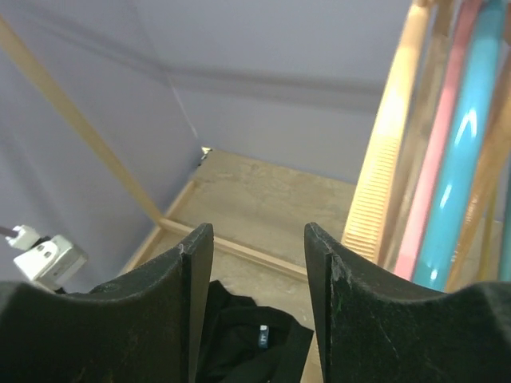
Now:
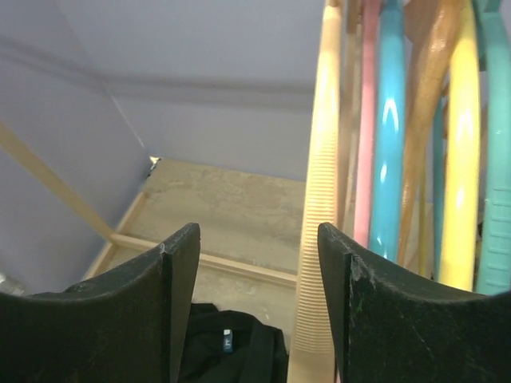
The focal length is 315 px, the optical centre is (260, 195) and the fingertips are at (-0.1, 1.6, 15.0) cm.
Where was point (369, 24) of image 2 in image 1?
[463, 24]
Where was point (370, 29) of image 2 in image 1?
[463, 30]
